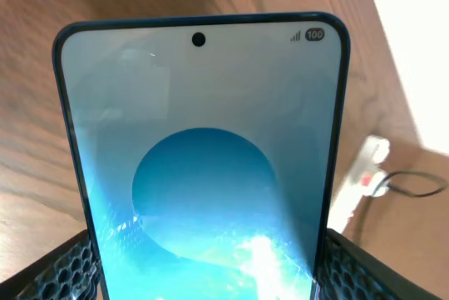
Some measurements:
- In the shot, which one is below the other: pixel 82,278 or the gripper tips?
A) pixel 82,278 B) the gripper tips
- A
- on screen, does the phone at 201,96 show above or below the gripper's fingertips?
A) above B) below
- A
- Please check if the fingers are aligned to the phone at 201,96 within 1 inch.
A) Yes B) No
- B
